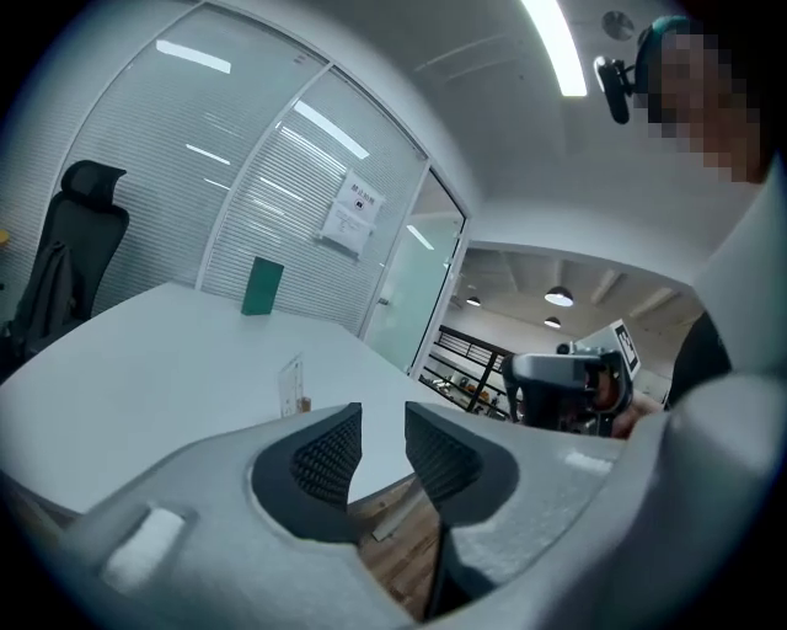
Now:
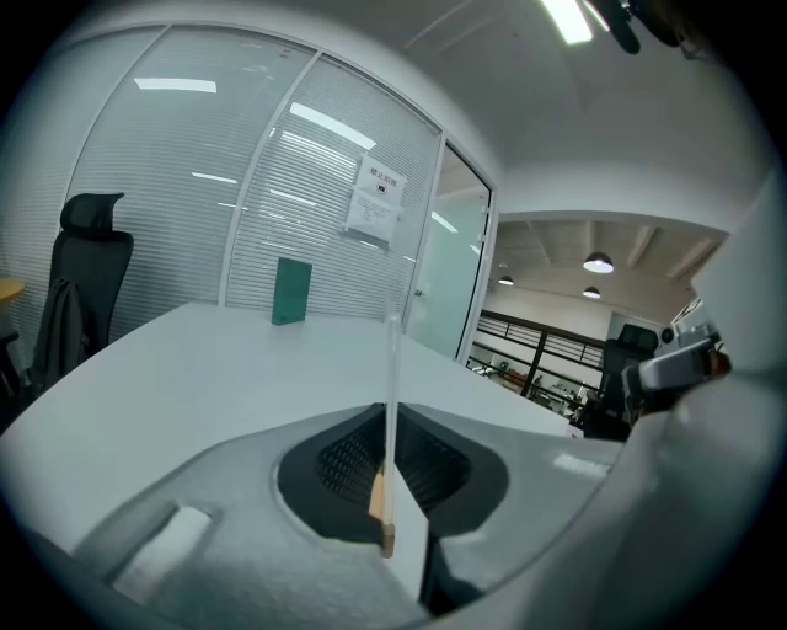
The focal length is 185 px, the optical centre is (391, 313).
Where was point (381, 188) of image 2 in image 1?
[359, 204]
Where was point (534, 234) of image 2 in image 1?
[504, 262]
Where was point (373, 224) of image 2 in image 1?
[346, 235]
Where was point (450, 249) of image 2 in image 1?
[420, 265]
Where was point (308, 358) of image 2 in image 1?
[267, 346]
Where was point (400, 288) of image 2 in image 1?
[363, 296]
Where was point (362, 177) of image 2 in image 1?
[343, 192]
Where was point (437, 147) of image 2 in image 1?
[420, 171]
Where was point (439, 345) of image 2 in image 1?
[394, 355]
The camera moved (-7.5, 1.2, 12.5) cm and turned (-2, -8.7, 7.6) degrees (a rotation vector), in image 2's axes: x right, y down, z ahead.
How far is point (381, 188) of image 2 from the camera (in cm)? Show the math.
Match in image 1: (359, 204)
Lens distortion: too large to triangulate
Depth: about 101.3 cm
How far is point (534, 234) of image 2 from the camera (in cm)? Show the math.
Match in image 1: (504, 262)
Lens distortion: too large to triangulate
Depth: about 358.2 cm
